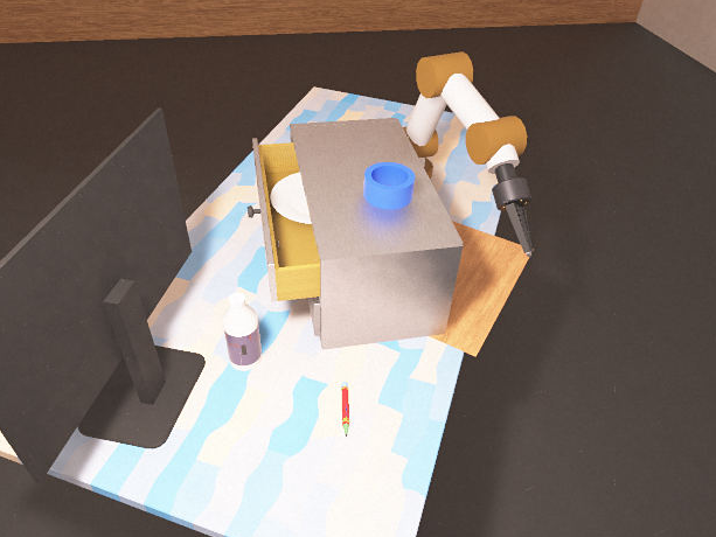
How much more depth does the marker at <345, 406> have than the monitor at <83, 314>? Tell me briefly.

Estimated 22.7cm.

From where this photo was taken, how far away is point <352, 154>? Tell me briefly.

Approximately 131.6cm.

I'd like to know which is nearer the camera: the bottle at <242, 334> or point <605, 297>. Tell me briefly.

The bottle at <242, 334> is closer.

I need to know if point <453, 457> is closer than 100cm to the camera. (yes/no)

no

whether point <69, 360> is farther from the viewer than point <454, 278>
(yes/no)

no

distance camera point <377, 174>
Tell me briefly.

I'd estimate 120.2cm.

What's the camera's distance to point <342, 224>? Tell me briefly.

111.8cm or so.

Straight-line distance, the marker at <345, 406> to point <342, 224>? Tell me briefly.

~35.0cm

